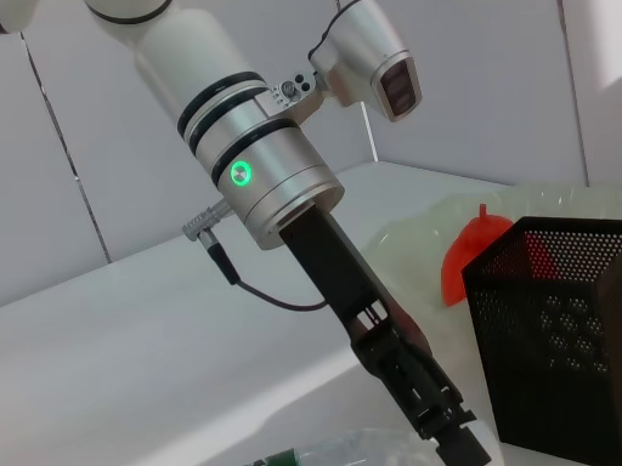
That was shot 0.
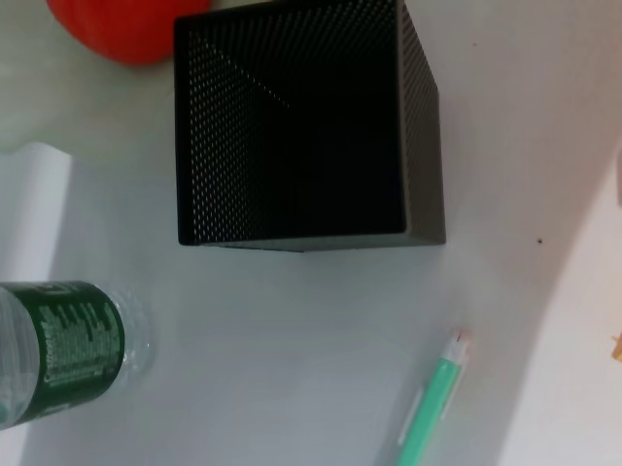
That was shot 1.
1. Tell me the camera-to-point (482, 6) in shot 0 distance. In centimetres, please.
75.9 centimetres.
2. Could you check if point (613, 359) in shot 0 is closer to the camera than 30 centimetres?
no
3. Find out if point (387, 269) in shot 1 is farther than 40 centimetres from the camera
no
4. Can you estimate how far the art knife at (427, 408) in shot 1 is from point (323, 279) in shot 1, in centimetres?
Somewhere around 7.5 centimetres.
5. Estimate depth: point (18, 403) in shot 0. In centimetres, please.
Around 63.9 centimetres.
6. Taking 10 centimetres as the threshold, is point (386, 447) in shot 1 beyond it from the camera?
yes
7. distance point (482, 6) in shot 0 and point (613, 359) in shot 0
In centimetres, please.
I'd say 49.8 centimetres.
